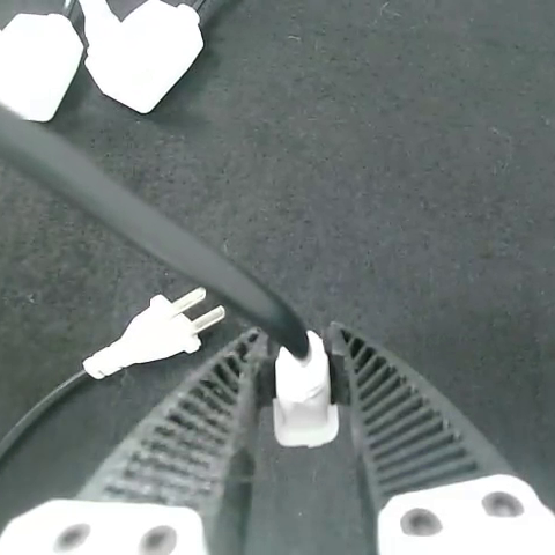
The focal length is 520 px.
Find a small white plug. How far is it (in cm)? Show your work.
Position in the image: (161, 332)
Edge pixels: (145, 310), (159, 358)
Size in the image = √((159 - 145)² + (358 - 310)²) = 50 px
Actual size ≈ 1.9 cm
Distance = focal length · actual size / size in the image = 520 · 1.9 / 50 = 19.8 cm
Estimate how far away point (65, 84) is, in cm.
24.1
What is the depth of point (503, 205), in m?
0.214
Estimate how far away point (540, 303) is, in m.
0.198
